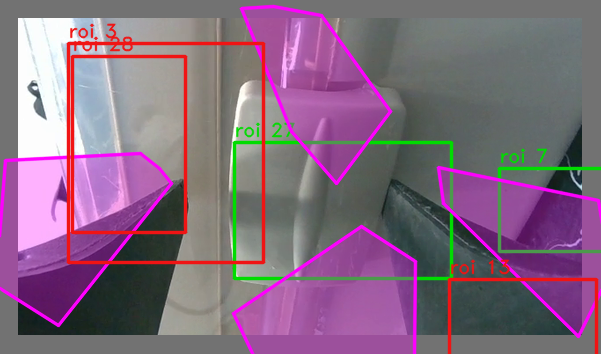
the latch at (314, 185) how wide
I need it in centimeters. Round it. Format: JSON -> {"estimate_cm": 5}
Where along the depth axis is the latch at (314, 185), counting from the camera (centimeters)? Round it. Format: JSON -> {"estimate_cm": 13}
